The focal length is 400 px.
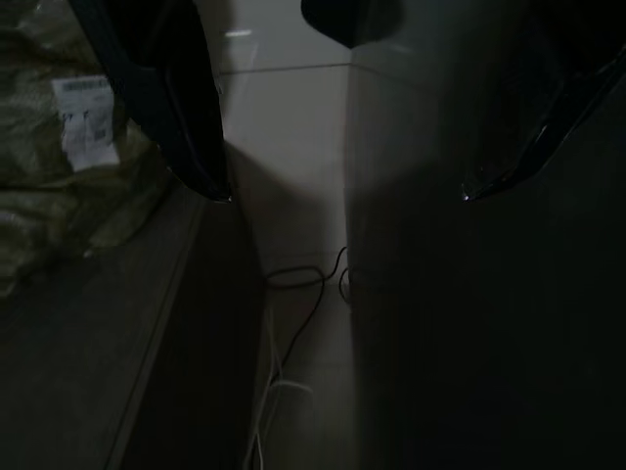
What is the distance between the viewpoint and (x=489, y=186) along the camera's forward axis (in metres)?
0.10

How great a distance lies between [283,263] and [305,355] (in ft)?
0.72

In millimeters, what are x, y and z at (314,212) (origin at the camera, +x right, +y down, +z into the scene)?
(2, -38, 881)

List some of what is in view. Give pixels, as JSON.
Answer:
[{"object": "cable", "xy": [298, 333]}]

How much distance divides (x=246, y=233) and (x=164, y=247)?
290 mm

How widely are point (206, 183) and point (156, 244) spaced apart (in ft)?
1.67

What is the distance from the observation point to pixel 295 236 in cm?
91.3

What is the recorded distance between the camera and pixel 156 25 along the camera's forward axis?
0.07 metres

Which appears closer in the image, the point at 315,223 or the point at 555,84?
the point at 555,84

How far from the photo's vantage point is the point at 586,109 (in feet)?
0.25

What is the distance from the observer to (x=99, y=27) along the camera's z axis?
0.06 metres

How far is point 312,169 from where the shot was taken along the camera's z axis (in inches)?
32.33

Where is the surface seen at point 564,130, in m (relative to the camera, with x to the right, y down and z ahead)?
(0.051, -0.020, 0.081)

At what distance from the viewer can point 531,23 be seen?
8.0cm

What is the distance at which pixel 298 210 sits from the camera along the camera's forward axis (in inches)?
34.39

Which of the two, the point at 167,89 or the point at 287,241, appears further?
the point at 287,241

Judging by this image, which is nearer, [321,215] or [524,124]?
[524,124]
